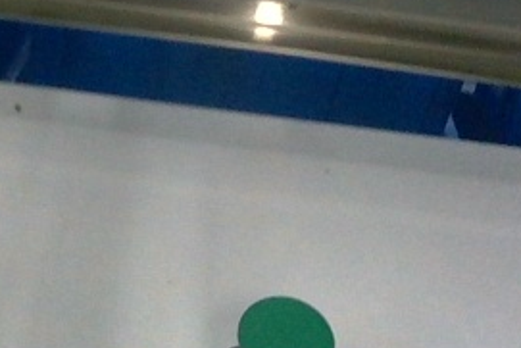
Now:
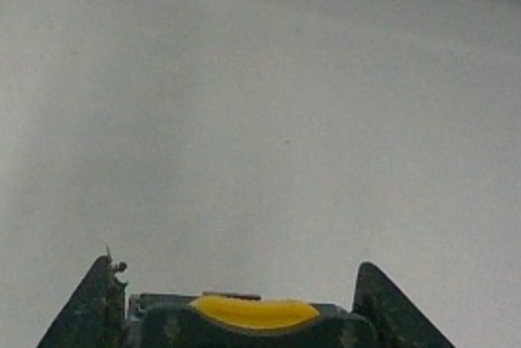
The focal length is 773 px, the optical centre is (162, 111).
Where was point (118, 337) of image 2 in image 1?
on the gripper
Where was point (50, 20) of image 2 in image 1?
[62, 219]
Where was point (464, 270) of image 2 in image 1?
out of view
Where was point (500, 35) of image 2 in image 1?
[455, 204]
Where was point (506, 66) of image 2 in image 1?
[464, 232]
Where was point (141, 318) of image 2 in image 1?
on the gripper
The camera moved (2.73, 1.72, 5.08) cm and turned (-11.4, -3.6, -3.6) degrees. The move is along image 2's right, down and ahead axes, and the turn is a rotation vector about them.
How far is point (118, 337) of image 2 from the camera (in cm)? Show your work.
Match in image 1: it moves with the camera, so can't triangulate
Estimated depth ≈ 8.3 cm
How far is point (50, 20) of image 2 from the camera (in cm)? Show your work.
Match in image 1: (62, 219)
Lens distortion: small
Without the rotation = (62, 219) rotated by (11.4, 3.6, 3.6) degrees = (110, 59)
Disparity in x = 110 - 50 = 60 px
Pixels from centre = 110 - 162 = -52 px
Depth = (focal length * move right - pixels from centre * move ahead) / disparity = (773 * 2.73 - (-52) * 5.08) / 60 = (2110.29 - (-264.16)) / 60 = 2374.45 / 60 = 39.6 cm
